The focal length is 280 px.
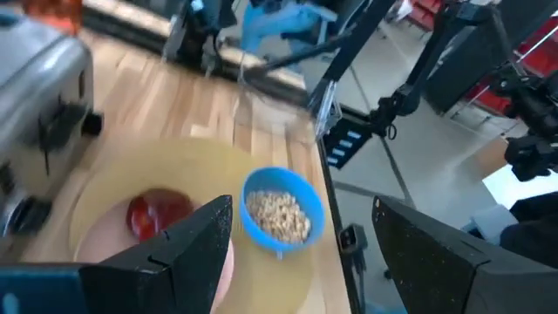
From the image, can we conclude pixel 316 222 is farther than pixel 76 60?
Yes

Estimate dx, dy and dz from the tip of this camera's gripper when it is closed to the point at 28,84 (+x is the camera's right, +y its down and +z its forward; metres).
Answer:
(-0.253, -0.092, 0.160)

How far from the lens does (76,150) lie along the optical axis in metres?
0.410

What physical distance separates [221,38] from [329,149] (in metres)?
0.481

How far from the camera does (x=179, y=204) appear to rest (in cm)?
38.7

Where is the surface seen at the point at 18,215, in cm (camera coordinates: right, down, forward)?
(-26.6, 5.6, 28.4)

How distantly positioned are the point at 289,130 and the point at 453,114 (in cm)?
490.5

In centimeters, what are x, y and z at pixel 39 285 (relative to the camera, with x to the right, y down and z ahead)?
(-3.0, 1.6, 3.5)

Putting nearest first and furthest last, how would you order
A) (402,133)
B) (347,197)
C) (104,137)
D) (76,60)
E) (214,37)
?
1. (76,60)
2. (104,137)
3. (214,37)
4. (347,197)
5. (402,133)

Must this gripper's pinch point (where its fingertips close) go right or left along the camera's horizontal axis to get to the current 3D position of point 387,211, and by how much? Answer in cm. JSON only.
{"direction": "right", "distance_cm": 2.6}

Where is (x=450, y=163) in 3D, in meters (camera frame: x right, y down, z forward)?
(2.079, 0.048, 3.440)

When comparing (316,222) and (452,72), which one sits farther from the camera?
(452,72)

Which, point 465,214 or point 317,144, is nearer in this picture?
point 317,144

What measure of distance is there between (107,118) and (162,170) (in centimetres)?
14.6

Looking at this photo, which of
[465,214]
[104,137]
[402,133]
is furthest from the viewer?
[402,133]

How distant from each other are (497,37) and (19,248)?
971 millimetres

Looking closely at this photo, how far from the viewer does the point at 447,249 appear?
2.60 inches

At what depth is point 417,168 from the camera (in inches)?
116.68

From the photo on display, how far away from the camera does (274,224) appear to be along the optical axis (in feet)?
1.546

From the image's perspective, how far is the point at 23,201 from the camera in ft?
0.952

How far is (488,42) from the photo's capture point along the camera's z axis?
68.6 cm

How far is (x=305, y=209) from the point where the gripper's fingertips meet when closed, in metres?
0.420

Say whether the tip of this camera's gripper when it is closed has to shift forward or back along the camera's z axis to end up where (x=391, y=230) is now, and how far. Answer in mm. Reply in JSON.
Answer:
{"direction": "back", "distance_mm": 18}

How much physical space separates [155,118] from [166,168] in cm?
12.9

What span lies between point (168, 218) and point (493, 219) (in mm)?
1125

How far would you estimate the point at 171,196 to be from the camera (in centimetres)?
38.3

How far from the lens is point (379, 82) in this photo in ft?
12.124
